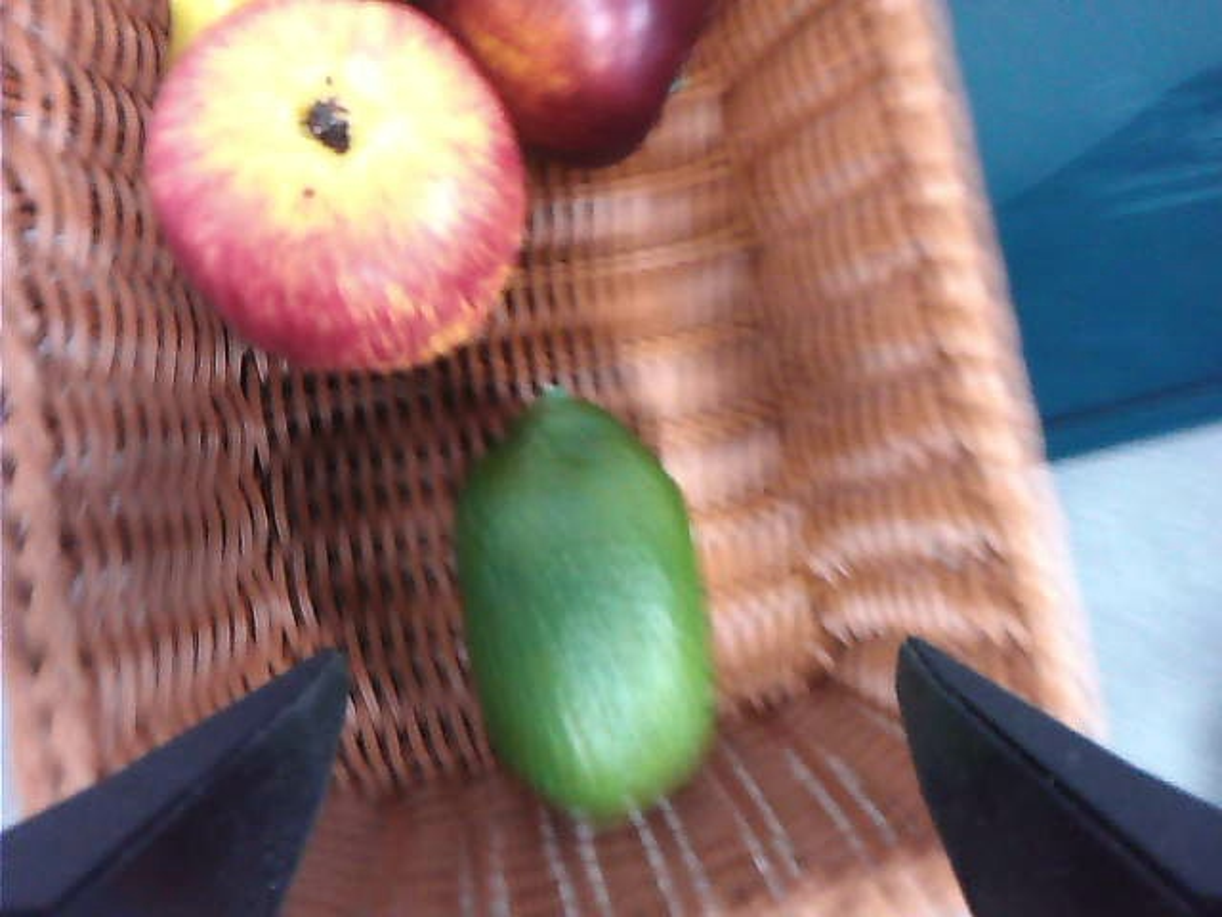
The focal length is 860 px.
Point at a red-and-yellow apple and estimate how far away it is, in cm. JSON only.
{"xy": [335, 182], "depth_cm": 15.1}
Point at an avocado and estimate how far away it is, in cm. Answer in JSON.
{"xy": [583, 608], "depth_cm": 16.2}
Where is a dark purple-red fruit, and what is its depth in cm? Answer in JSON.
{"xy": [575, 65], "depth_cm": 17.8}
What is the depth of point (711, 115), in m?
0.237
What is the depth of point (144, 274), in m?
0.185
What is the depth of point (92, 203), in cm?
17.6
